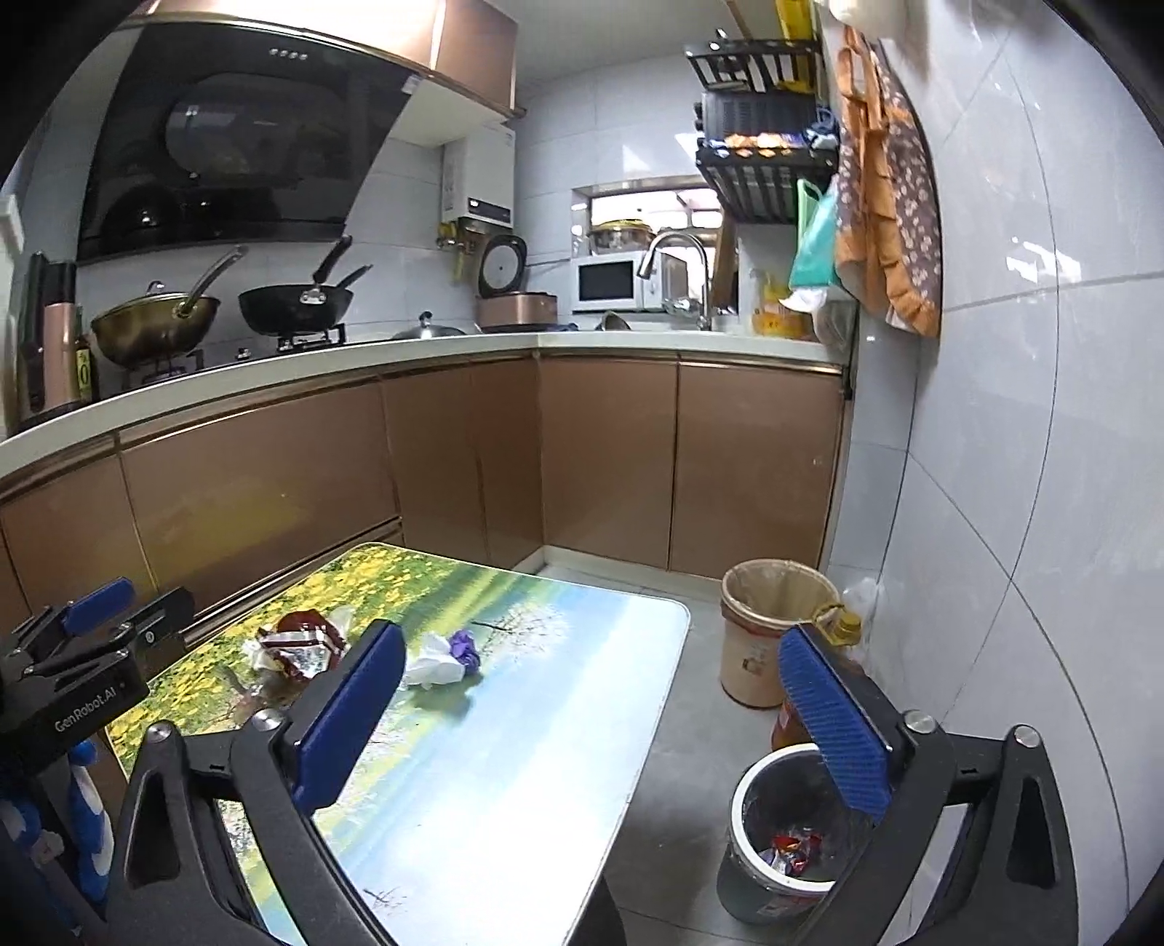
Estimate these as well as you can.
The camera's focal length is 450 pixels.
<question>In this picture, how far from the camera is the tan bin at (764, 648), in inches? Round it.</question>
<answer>33 in.</answer>
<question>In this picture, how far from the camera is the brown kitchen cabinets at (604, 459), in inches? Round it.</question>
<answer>53 in.</answer>
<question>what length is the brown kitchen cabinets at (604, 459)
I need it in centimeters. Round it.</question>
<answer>62 cm.</answer>
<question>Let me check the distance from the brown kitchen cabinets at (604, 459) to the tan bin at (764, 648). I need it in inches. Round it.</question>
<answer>29 in.</answer>
